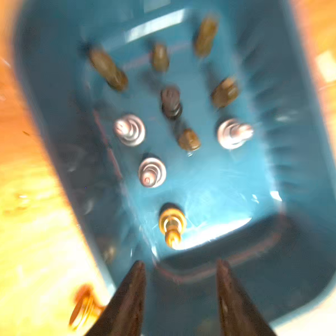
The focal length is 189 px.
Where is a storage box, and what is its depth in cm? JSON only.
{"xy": [292, 163], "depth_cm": 15.7}
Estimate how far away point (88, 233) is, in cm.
11.7
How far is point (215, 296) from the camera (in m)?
0.164
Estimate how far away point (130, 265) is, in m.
0.147
